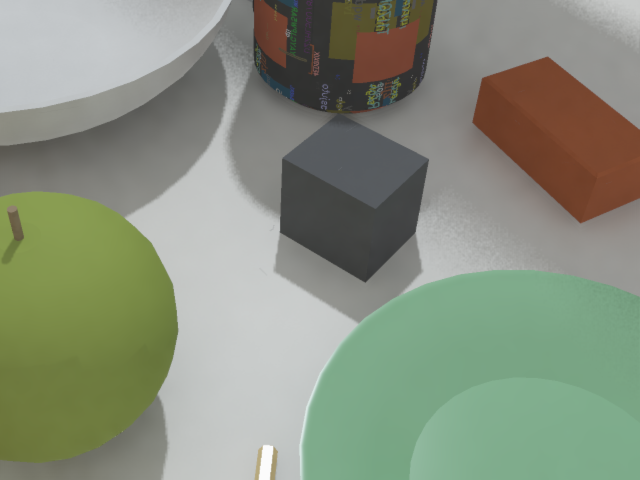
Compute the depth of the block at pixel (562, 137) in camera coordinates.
about 35.3 cm
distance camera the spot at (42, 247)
about 23.6 cm
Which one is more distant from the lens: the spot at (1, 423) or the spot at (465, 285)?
the spot at (465, 285)
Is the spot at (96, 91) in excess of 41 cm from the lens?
no
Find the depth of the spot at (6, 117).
about 31.4 cm
